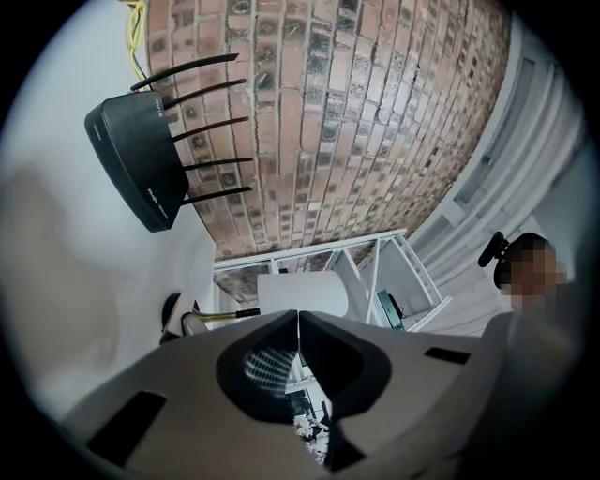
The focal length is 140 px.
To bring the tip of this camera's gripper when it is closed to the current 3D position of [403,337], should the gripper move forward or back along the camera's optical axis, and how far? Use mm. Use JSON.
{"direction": "back", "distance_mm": 57}

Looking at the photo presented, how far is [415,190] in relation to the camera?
765 mm

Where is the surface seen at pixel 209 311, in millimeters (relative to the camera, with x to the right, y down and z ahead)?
(-334, 285, 456)

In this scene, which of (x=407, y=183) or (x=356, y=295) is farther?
(x=356, y=295)

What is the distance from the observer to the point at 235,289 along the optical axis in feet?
4.00

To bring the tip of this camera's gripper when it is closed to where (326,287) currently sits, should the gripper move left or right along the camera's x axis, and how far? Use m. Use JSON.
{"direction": "right", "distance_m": 0.059}

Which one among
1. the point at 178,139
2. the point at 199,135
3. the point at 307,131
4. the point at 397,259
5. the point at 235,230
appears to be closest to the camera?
the point at 178,139

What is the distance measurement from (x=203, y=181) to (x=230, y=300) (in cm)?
113.6

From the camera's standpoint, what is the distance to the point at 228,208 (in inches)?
21.39

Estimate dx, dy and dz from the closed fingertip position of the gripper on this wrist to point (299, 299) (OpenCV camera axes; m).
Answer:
(-0.003, 0.075, 0.167)

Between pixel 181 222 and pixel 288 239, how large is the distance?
21.34 inches

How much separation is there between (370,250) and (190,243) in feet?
4.72

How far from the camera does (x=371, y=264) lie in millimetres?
1351

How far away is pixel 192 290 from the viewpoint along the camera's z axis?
384 millimetres

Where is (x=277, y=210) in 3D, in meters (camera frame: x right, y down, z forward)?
(-0.086, -0.120, 0.624)

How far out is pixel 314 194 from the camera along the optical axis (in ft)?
1.99

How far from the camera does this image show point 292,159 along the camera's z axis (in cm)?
45.8

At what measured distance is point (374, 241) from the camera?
0.99m

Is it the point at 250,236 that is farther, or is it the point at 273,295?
the point at 250,236

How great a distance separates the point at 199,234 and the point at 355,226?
0.88 m

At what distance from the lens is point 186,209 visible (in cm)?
41.8

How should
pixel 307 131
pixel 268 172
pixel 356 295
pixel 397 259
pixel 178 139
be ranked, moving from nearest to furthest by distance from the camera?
1. pixel 178 139
2. pixel 307 131
3. pixel 268 172
4. pixel 356 295
5. pixel 397 259

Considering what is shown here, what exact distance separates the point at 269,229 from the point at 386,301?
834 millimetres

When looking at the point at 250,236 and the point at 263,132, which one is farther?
the point at 250,236

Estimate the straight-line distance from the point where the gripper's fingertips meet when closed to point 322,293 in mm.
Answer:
203

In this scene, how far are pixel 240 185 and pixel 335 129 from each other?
0.38 m

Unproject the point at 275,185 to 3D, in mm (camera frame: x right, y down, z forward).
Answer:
(-84, -200, 522)
